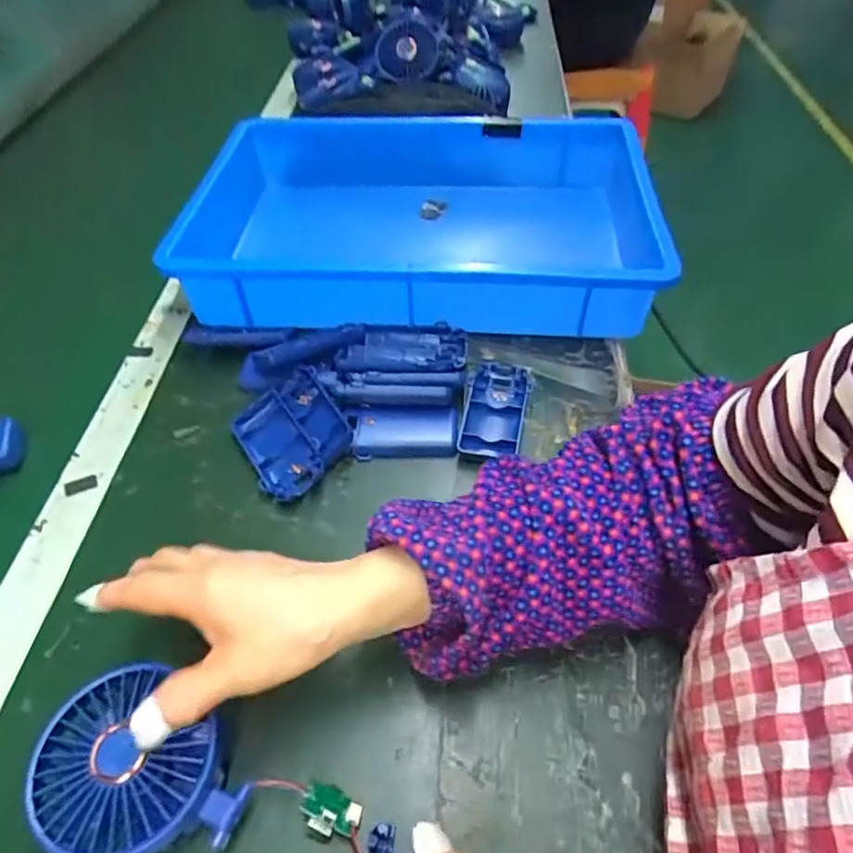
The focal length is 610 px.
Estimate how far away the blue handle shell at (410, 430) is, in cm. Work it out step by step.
Opposite edges: (353, 432), (458, 432)
Actual size ≈ 8.3 cm
Size in pixels = 458 − 353 = 105 px
Depth = focal length × actual size ÷ size in pixels = 610 × 8.3 ÷ 105 = 48.2 cm
